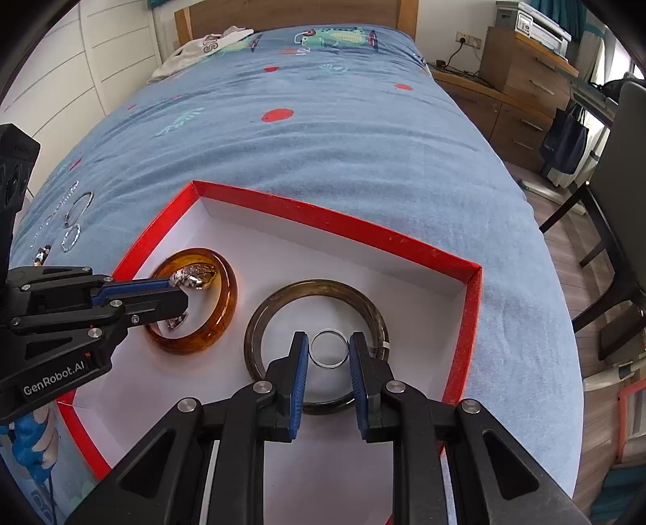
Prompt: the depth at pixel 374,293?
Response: 5.6 in.

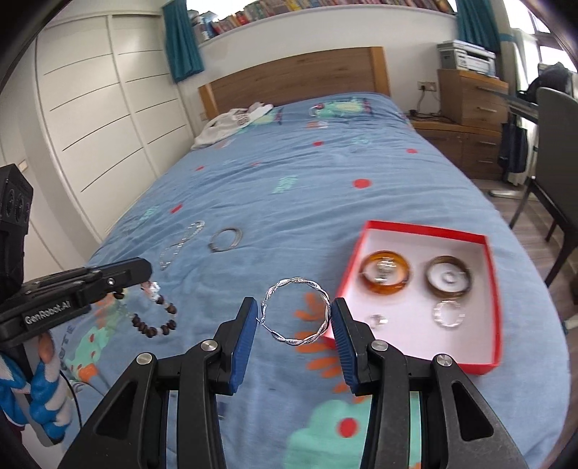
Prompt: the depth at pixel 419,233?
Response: 12.1 in.

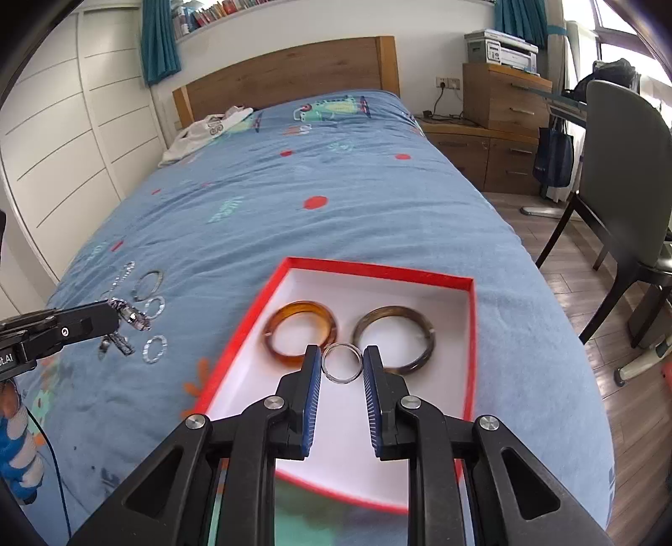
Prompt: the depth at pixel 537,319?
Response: 8.8 in.

